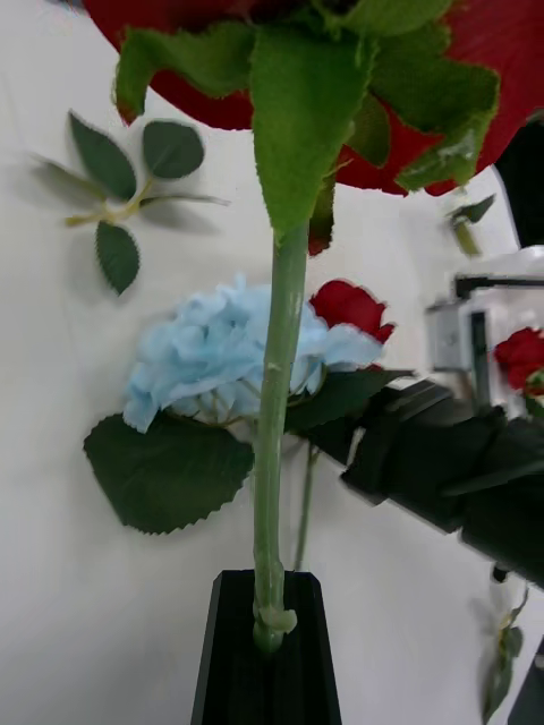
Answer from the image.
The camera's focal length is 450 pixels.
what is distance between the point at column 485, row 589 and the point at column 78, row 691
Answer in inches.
About 18.8 inches, straight-line.
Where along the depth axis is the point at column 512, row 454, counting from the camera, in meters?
0.233 meters or so.
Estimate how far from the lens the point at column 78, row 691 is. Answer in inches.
It's roughly 8.7 inches from the lens.
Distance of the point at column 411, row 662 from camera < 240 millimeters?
No.
